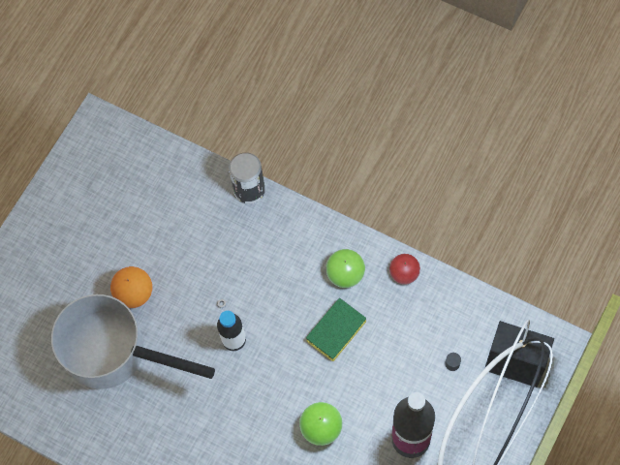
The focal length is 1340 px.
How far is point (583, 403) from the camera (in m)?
3.361
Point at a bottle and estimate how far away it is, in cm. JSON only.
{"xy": [413, 425], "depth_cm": 239.9}
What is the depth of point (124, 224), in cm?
279.7
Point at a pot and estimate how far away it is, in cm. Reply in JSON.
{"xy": [107, 344], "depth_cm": 269.8}
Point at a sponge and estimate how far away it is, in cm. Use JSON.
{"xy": [336, 329], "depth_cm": 266.9}
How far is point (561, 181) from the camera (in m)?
3.582
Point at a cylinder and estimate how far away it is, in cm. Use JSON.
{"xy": [452, 361], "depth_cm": 263.0}
